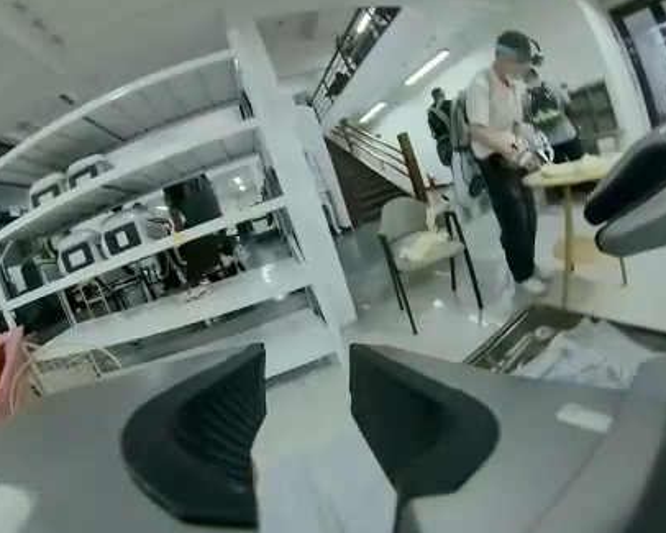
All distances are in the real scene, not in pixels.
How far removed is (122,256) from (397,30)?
4.27 m

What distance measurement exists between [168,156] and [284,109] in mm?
924

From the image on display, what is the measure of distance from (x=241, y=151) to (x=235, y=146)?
17.6cm

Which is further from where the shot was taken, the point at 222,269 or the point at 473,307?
the point at 222,269

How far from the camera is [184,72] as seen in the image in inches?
35.39

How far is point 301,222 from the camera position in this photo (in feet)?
5.50

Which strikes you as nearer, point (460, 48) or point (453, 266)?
point (453, 266)

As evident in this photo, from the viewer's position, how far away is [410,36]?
275.8 centimetres

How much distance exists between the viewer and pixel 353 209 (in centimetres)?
418.2

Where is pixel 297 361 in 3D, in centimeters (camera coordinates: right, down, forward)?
(-19.8, 56.4, 142.4)

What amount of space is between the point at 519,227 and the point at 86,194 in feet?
8.36

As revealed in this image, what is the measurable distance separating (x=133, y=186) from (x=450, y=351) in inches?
83.49

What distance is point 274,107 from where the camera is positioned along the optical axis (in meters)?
1.48

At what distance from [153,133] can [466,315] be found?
2.54 meters

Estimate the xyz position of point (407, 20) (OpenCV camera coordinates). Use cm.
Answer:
(114.6, -326.4, 232.6)

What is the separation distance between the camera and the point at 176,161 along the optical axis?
1.11 m

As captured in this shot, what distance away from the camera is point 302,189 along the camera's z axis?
164.1cm

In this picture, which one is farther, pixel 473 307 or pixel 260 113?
pixel 473 307

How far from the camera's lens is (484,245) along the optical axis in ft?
7.38

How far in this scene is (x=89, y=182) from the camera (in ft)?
2.81

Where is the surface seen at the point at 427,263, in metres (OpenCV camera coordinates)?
(0.564, -0.011, 1.455)
